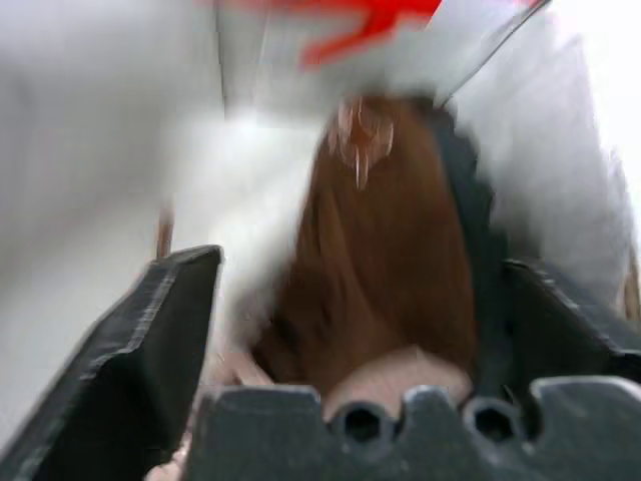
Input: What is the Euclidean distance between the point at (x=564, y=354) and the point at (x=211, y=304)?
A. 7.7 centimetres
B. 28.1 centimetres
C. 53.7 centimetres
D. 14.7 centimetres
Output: A. 7.7 centimetres
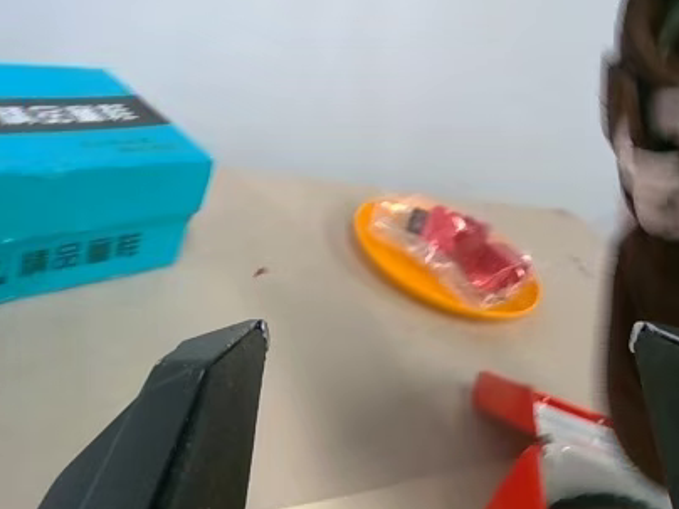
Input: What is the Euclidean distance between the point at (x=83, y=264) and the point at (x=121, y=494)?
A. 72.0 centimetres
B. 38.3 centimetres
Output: B. 38.3 centimetres
